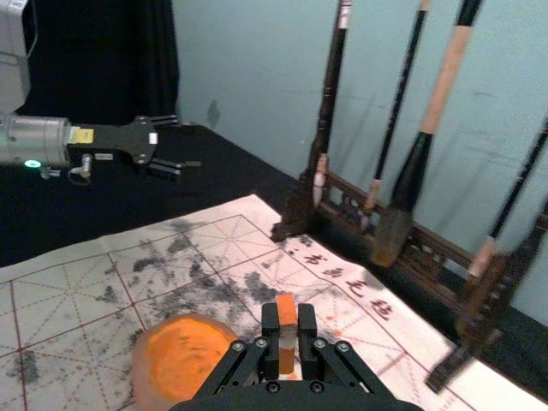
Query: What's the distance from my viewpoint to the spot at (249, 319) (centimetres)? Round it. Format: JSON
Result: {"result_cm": 34}
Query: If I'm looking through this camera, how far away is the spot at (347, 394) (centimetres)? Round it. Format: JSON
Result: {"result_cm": 10}
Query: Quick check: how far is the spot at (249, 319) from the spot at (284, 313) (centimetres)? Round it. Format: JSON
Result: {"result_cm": 21}
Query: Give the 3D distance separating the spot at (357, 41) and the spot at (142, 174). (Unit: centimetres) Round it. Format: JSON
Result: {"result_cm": 35}
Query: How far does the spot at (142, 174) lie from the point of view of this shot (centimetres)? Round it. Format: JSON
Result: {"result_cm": 39}
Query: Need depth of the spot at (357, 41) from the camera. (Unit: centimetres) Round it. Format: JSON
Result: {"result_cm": 48}
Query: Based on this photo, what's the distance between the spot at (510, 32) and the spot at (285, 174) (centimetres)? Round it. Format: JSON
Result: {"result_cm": 41}
